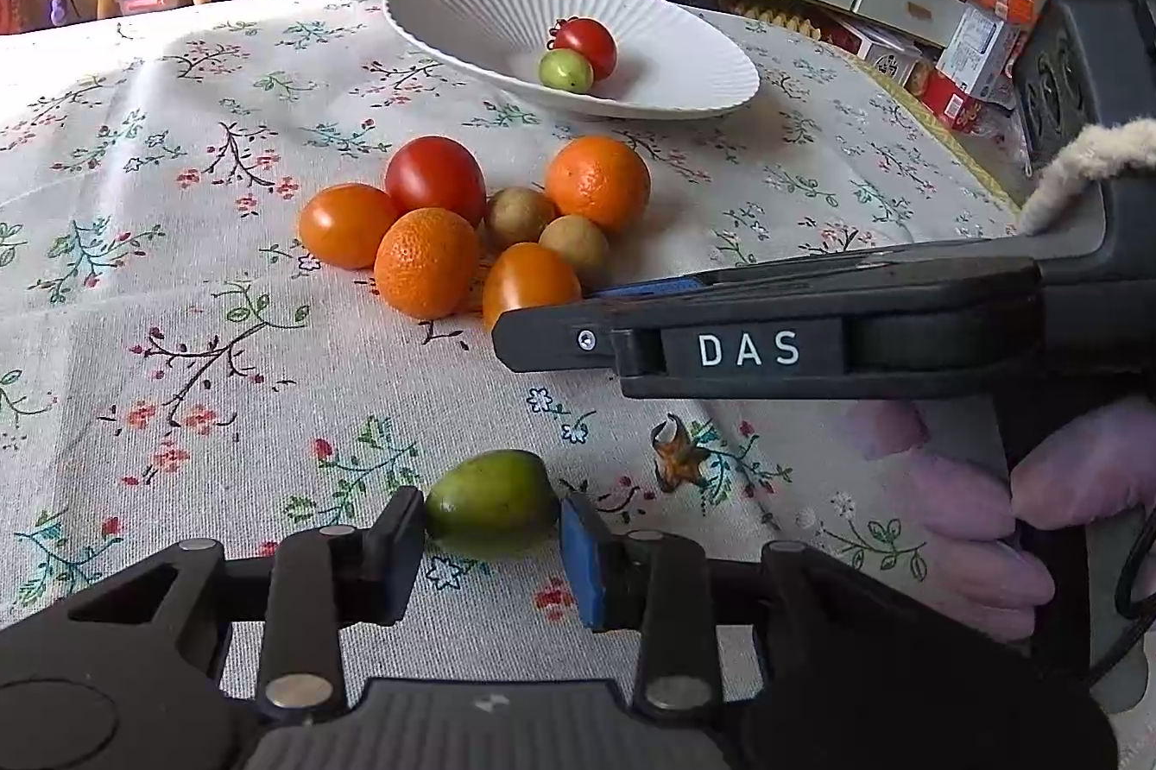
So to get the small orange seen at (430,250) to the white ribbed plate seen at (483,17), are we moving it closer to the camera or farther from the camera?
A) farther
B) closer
A
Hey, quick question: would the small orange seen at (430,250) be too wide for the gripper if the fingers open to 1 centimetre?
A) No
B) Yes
B
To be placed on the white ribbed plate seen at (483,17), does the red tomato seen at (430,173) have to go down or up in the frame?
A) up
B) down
A
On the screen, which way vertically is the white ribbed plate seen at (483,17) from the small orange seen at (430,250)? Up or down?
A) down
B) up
B
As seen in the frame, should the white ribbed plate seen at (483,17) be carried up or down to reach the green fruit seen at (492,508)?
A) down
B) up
A
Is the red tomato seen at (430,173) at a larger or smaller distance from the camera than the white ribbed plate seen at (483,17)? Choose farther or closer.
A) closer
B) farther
A
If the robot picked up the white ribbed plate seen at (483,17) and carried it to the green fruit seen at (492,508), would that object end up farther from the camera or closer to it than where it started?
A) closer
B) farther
A
